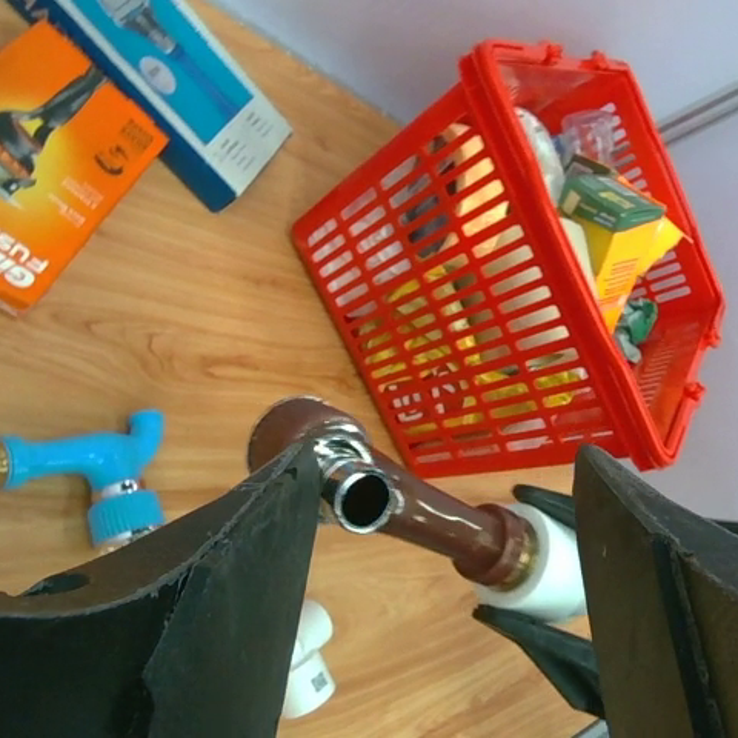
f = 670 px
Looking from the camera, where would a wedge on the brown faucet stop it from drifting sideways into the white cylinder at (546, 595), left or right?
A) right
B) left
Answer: A)
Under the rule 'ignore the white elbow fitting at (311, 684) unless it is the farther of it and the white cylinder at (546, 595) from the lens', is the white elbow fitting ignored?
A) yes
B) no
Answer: B)
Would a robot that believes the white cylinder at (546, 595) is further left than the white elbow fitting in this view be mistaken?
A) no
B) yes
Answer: B)
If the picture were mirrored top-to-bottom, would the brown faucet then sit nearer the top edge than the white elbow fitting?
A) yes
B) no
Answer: B)
